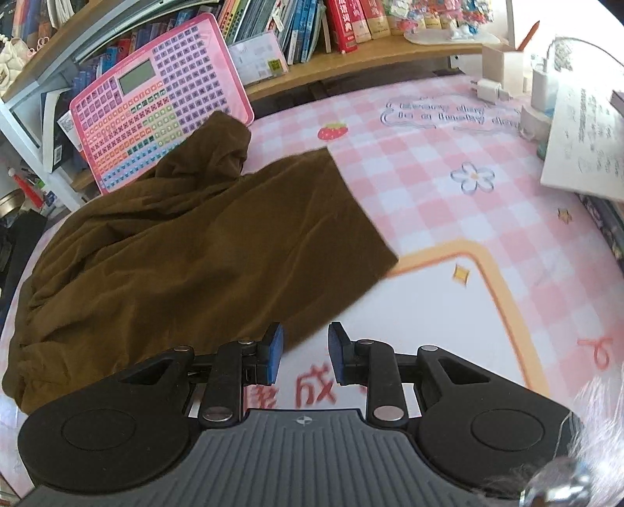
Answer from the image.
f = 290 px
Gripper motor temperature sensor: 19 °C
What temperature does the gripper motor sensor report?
The gripper motor sensor reports 19 °C.
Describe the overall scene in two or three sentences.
A black gripper with two open jaws faces a desk covered in a pink and white checked mat. A piece of brown cloth lies crumpled on the desk, with a pink-edged board of colourful buttons behind it. Books line a wooden shelf at the back.
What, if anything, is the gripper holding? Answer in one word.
Nothing
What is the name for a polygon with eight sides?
An octagon
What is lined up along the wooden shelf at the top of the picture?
A row of books
Which one is deeper in the image, the brown garment at <187, 242> or the pink keyboard toy at <156, 105>?
The pink keyboard toy.
